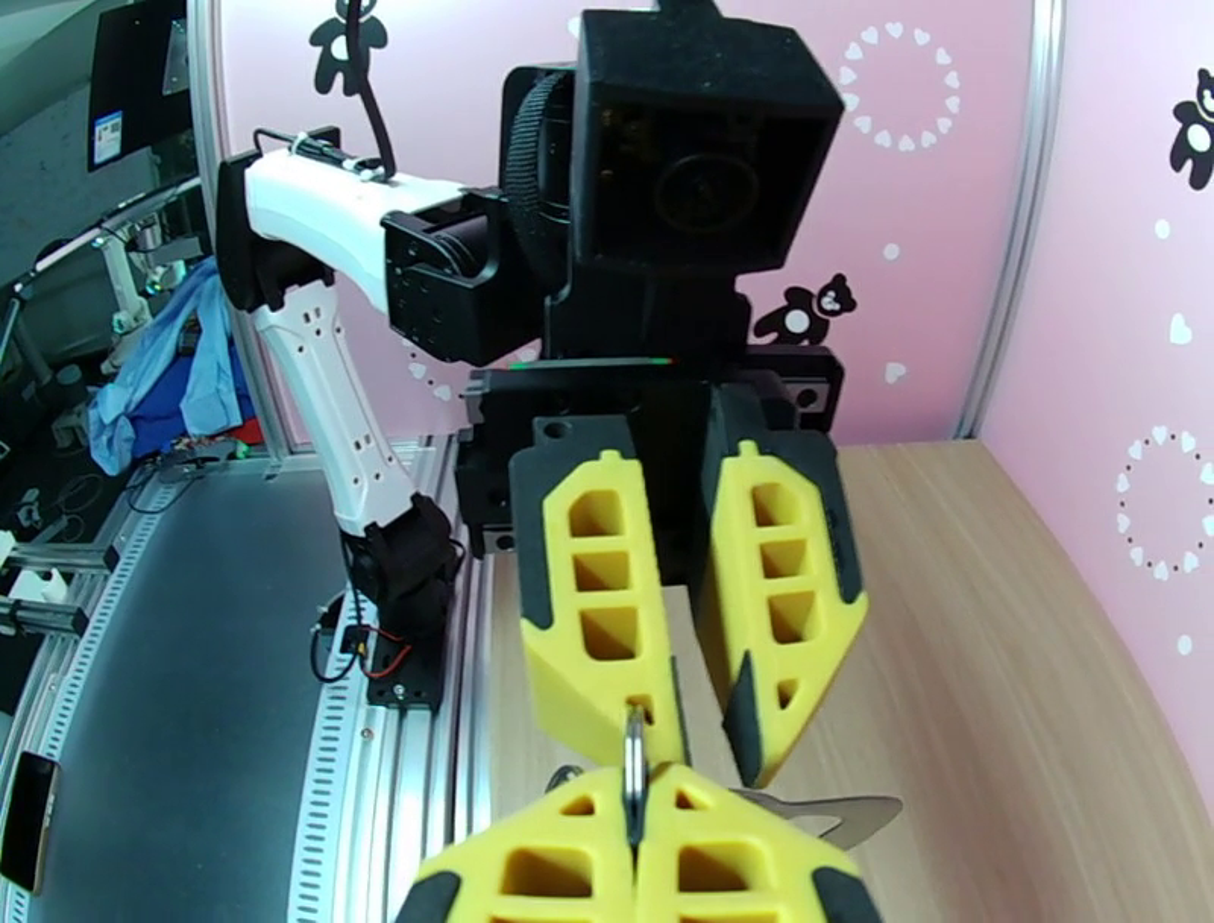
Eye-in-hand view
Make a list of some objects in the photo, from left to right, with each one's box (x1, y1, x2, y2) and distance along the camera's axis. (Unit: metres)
- blue cloth: [88, 258, 243, 475], 0.804 m
- blue cloth: [129, 345, 255, 462], 0.766 m

